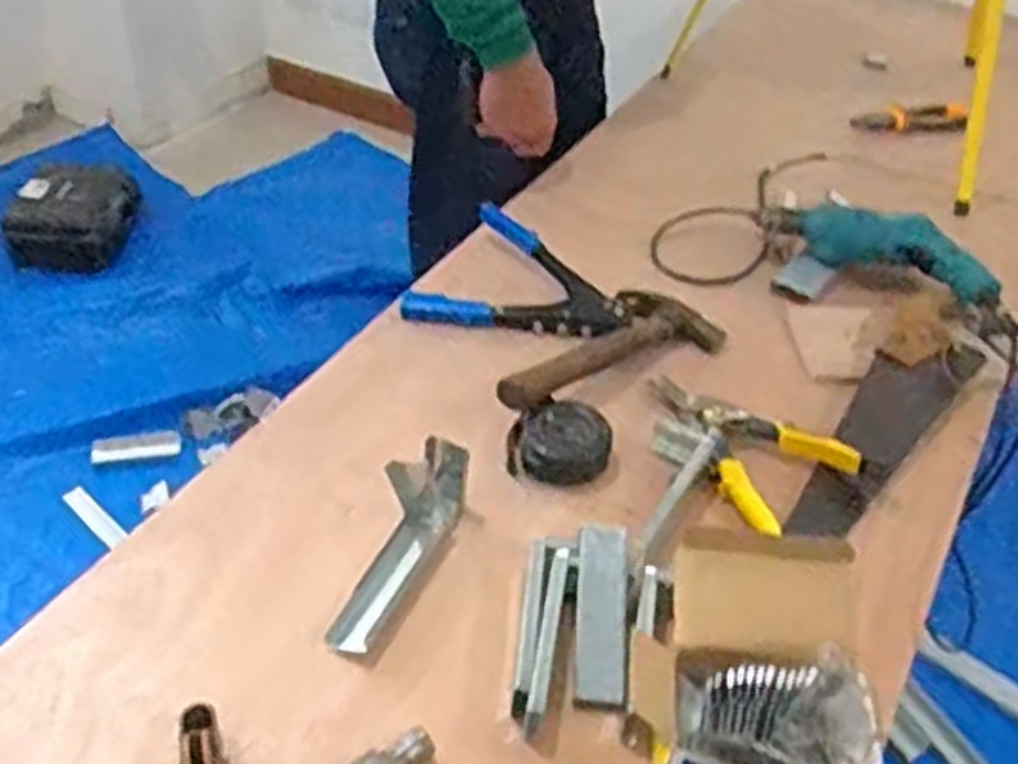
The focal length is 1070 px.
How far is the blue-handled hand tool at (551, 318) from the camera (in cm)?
115.3
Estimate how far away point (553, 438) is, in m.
0.97
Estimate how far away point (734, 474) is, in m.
1.00
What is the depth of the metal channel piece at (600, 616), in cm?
81.7
